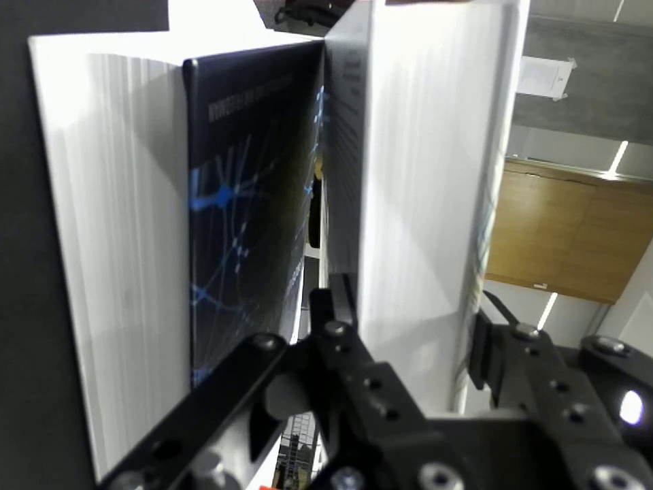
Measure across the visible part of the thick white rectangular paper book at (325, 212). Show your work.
Actual size ≈ 13.9 cm
Opposite edges: (62, 252), (497, 186)
Apparent size = sqrt((497 - 62)^2 + (252 - 186)^2) = 440 px
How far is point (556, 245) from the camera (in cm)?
378.2
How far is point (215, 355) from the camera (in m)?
0.18
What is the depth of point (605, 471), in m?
0.07
